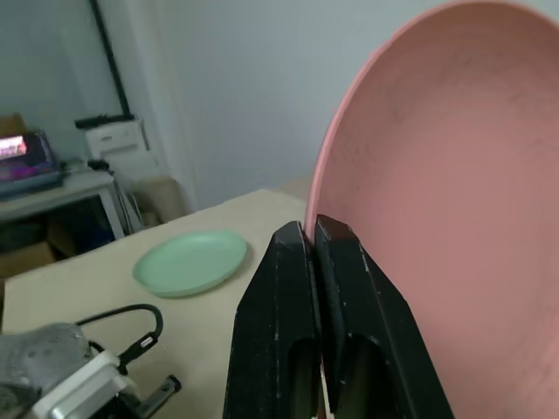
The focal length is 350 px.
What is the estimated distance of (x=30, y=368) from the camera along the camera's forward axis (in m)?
0.24

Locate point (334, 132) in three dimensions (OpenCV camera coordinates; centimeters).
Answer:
(1.7, -2.1, 9.6)

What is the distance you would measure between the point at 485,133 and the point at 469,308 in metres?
0.07

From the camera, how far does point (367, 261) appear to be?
0.07 metres

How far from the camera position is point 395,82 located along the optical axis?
117 mm

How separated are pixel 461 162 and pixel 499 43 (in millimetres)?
48

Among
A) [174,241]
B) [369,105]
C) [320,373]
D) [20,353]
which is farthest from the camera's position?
[174,241]

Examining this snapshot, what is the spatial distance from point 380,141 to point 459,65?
48mm

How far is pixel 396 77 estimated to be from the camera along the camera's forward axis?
0.12 m

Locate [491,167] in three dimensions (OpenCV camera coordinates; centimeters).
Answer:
(9.0, -1.7, 14.2)

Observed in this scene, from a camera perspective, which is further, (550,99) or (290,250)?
(550,99)

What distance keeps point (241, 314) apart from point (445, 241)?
0.10 meters

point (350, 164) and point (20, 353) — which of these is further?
point (20, 353)

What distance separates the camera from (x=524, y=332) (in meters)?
0.14

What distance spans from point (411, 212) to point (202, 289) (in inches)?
17.22

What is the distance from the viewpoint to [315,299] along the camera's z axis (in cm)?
6.6

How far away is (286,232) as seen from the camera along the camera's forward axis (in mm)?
82

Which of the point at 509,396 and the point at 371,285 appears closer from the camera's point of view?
the point at 371,285

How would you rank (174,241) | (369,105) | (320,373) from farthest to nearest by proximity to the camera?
(174,241), (369,105), (320,373)

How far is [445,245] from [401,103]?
0.06m

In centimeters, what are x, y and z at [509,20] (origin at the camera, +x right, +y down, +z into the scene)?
(8.7, -6.9, 12.6)

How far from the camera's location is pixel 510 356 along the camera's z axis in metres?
0.14

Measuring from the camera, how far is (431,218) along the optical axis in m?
0.13
